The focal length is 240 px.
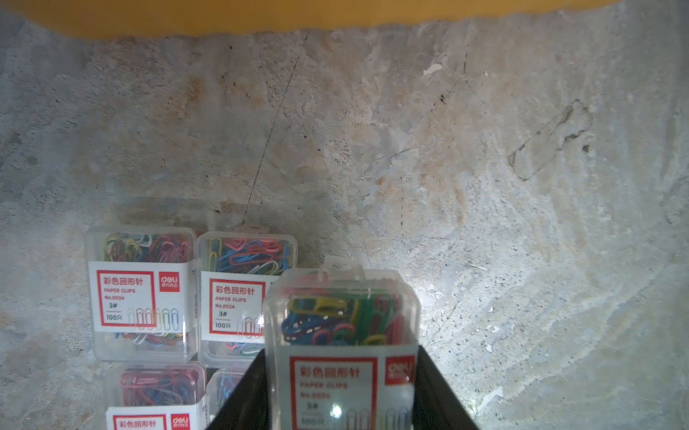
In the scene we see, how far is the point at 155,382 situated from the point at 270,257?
10.4cm

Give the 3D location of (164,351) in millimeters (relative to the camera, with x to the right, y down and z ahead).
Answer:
(-96, 67, 132)

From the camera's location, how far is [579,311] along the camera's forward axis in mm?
164

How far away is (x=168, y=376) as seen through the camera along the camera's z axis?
145mm

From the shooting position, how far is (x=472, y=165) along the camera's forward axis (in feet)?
0.49

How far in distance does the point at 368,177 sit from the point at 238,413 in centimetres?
12.1

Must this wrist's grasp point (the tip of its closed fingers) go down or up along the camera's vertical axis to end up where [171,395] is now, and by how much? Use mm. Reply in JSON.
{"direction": "down", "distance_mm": 47}

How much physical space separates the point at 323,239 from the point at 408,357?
3.38 inches

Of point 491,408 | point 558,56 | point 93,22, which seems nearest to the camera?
point 93,22

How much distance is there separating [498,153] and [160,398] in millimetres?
247

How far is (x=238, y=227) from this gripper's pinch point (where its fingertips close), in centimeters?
9.5

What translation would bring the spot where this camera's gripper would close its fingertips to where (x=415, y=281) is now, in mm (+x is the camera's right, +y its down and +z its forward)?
(49, -12, 64)

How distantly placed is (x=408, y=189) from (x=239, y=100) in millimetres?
112

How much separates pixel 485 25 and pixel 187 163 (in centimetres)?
19.0

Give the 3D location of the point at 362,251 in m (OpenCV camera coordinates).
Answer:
(0.014, 0.019, 0.156)

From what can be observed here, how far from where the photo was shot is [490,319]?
0.16 metres

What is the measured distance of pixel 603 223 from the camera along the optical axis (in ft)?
0.52

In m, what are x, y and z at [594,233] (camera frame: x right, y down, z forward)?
(0.168, 0.008, 0.158)

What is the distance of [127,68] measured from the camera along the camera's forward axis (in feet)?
0.44

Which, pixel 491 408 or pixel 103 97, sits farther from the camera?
pixel 491 408

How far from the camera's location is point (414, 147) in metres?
0.15

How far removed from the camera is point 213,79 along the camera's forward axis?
13.7cm

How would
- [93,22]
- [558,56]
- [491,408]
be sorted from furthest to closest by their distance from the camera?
[491,408]
[558,56]
[93,22]

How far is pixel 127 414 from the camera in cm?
13.6

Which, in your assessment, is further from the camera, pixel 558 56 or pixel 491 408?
pixel 491 408

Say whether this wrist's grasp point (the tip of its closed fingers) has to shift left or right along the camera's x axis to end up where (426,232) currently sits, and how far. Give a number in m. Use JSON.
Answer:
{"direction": "right", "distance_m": 0.055}

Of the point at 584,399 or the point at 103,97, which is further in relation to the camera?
the point at 584,399
